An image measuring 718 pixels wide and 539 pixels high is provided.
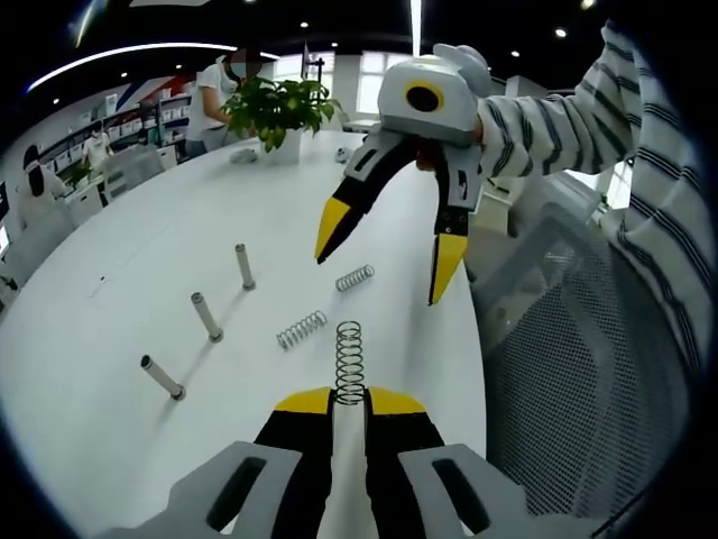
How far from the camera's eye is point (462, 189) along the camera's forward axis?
151mm

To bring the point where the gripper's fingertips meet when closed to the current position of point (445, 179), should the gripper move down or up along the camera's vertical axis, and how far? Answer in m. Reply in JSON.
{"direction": "up", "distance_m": 0.135}

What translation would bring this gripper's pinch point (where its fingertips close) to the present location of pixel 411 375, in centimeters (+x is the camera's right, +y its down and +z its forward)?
(5.0, 2.9, 8.6)

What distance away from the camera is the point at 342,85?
167.95 inches

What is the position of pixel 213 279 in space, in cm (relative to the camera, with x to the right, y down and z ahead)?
(-18.4, -0.2, 27.6)

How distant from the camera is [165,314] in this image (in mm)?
221

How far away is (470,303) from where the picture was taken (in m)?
0.279

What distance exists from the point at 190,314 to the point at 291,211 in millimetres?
278

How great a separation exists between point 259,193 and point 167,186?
1.470ft

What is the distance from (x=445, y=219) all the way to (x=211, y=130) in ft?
5.117

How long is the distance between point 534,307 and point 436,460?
26.0 centimetres

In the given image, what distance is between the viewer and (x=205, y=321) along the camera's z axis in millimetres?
188

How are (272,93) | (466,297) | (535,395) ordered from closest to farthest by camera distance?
(535,395)
(466,297)
(272,93)

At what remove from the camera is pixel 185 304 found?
237 millimetres

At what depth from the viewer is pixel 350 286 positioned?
0.939ft

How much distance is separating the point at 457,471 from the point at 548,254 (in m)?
0.281

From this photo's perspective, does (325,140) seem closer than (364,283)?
No

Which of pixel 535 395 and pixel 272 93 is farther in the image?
pixel 272 93

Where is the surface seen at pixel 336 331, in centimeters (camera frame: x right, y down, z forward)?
(-1.7, 5.2, 23.5)

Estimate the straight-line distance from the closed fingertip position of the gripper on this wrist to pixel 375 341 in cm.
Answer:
11.5

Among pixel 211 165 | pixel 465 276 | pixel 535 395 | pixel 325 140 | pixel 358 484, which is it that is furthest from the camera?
pixel 325 140

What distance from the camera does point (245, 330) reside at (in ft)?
0.732

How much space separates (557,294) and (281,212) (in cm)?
46.2

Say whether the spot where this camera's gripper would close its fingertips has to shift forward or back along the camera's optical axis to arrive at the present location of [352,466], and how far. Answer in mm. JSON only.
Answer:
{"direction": "forward", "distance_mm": 21}

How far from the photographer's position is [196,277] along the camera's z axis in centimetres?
27.4

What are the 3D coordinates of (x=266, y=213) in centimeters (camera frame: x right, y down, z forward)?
(-16.5, -12.7, 42.2)

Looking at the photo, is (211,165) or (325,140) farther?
(325,140)
